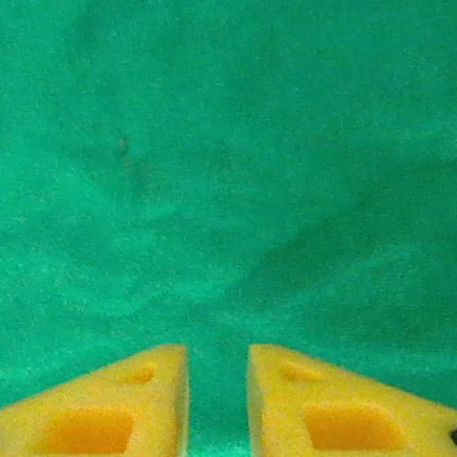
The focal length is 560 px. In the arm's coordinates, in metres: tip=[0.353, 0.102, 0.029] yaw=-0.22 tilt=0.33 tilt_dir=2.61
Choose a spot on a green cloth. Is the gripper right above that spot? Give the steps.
Green cloth: at (118, 90)
Going straight down, the gripper lands at: (241, 317)
Error right in the picture ~ -0.022 m
Error up in the picture ~ 0.043 m
Picture right, in the arm's axes = (cos(yaw), sin(yaw)) = (cos(-0.22), sin(-0.22)) = (0.976, -0.218)
Picture up, in the arm's axes = (-sin(yaw), cos(yaw)) = (0.218, 0.976)
Move = error right * picture right + error up * picture up = -0.022 * (0.976, -0.218) + 0.043 * (0.218, 0.976) = (-0.012, 0.047) m
New position = tip + move = (0.353, 0.102) + (-0.012, 0.047) = (0.341, 0.149) m
Length of the move = sqrt((-0.012)**2 + 0.047**2) = 0.049 m
Lined up (within 0.02 m)? 0.049 >= 0.02, so no
